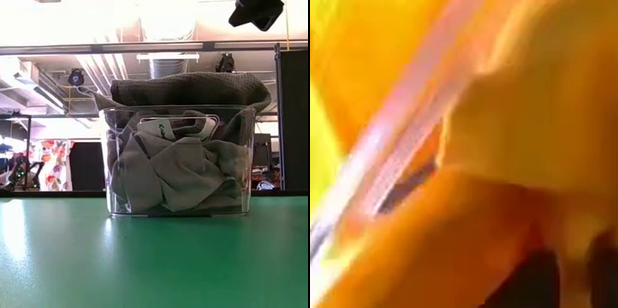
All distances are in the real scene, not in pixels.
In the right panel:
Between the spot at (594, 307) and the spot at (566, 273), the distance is 0.8 cm.
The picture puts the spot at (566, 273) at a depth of 10.3 cm.
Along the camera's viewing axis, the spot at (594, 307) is 9.7 cm out.
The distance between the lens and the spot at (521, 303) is 8.1 cm.
